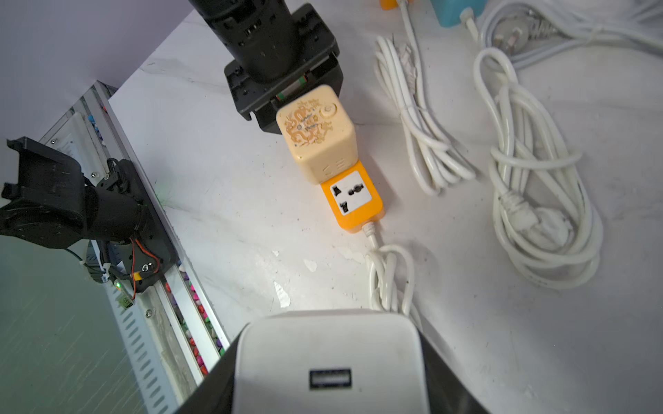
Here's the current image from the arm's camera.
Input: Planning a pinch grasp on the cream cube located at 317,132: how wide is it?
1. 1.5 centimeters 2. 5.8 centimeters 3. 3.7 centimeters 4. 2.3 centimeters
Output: 2
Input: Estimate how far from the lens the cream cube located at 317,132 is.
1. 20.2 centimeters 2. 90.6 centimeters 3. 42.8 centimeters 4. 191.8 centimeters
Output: 1
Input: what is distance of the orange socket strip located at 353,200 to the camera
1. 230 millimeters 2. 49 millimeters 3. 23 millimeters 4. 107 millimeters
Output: 1
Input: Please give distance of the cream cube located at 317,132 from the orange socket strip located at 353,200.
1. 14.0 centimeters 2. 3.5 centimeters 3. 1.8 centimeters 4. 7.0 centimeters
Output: 4
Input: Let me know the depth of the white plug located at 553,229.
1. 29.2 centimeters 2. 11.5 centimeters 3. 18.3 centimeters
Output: 3
